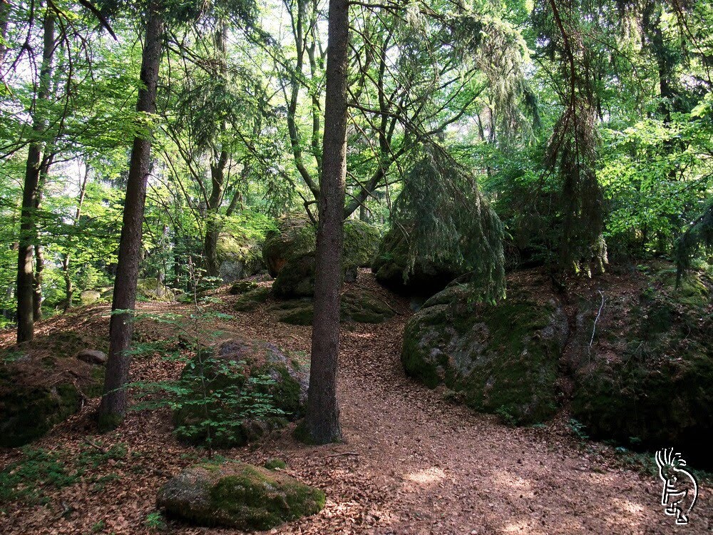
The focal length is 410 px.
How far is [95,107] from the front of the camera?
731 centimetres

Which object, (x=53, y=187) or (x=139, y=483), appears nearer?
(x=139, y=483)

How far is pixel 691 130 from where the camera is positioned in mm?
6406

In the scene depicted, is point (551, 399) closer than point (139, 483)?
No

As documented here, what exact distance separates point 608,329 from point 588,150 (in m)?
4.05

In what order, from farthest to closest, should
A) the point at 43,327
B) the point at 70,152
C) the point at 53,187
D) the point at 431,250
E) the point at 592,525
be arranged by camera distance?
the point at 53,187
the point at 43,327
the point at 70,152
the point at 431,250
the point at 592,525

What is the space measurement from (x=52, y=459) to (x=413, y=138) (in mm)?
7035

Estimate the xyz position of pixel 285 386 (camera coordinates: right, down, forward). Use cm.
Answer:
(-123, 206, 709)

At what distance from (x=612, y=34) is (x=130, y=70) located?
8.53 m

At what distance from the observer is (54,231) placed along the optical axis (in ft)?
24.4

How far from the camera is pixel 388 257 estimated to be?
514 inches

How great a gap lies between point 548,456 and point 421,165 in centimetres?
472

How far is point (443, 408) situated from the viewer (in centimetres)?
789

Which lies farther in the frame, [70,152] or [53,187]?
[53,187]

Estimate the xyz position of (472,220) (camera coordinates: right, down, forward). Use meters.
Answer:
(1.81, -0.74, 6.37)

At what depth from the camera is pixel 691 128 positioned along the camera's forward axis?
6.36 m

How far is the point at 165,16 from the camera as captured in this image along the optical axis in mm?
5863

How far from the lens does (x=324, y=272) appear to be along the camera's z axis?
612cm

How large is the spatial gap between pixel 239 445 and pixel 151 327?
16.4 ft

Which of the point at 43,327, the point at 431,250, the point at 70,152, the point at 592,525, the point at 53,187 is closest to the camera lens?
the point at 592,525

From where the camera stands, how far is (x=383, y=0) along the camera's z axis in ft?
22.4

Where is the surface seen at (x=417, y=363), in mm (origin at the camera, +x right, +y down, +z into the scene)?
(1353, 2128, 9062)

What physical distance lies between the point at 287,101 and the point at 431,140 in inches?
330
